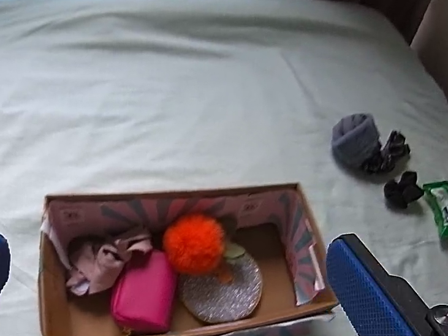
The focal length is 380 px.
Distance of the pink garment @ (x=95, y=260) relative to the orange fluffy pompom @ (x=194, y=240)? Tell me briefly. Approximately 11.6 cm.
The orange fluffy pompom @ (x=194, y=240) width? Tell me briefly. About 7.0 cm across.
